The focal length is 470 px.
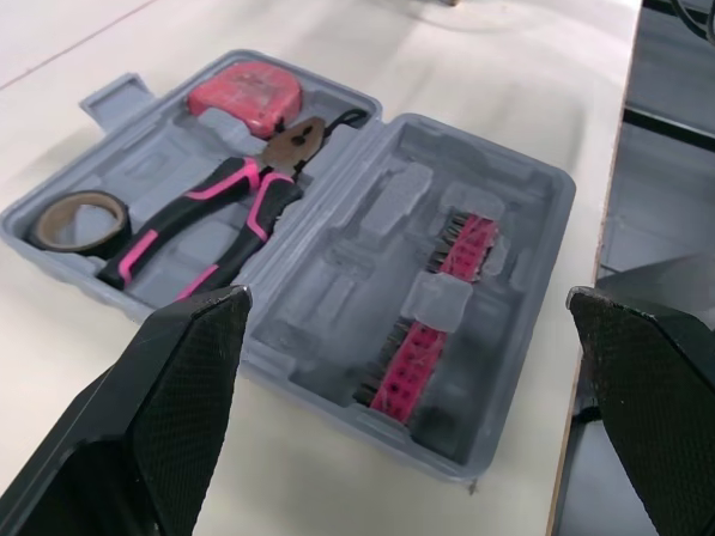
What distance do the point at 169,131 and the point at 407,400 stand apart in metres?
0.212

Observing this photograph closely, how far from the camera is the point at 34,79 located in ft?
1.093

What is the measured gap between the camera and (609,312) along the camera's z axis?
3.50 inches

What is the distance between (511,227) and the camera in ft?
0.866

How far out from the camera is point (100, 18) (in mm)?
386

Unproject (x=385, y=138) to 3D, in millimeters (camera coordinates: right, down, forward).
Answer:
(17, -80, 290)

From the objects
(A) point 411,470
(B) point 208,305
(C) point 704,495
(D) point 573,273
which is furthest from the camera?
(D) point 573,273

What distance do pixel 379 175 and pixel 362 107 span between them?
0.063 meters

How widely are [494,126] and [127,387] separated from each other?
332 millimetres

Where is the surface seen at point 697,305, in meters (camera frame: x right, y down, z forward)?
(0.254, 0.028, 0.345)

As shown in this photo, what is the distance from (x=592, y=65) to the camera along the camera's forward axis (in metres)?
0.416

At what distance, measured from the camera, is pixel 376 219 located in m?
0.256

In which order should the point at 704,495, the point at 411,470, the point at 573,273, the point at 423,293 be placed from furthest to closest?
1. the point at 573,273
2. the point at 423,293
3. the point at 411,470
4. the point at 704,495

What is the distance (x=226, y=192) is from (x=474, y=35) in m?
0.300

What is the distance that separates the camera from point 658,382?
0.072m

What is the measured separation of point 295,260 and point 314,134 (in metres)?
0.095

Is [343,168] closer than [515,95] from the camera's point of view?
Yes

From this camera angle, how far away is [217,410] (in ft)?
0.270

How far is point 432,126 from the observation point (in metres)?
0.299

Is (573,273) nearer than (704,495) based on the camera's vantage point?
No

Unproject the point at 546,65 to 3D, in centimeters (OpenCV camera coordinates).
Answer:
(16.6, -17.8, 40.7)

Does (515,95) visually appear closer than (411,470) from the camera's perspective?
No

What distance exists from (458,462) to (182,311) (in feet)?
0.478
